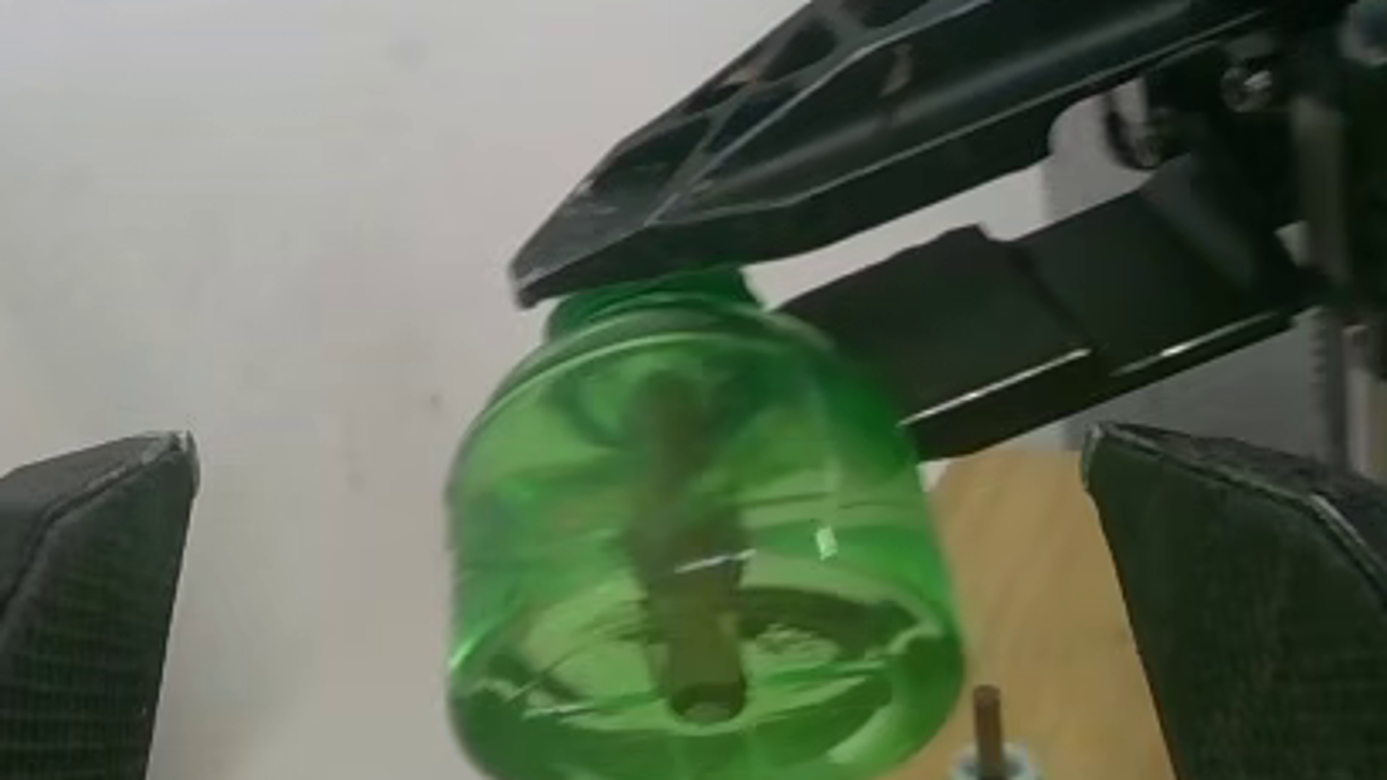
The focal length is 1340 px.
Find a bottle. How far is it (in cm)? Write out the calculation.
Location: (700, 571)
Edge pixels: (455, 594), (925, 506)
Span in the image = sqrt((925 - 455)**2 + (594 - 506)**2) = 478 px
Real span ~ 3.8 cm
Distance = focal length * real span / span in the image = 1340 * 3.8 / 478 = 10.7 cm
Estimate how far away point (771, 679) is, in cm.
10.6
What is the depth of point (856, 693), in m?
0.10
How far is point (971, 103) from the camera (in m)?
0.11
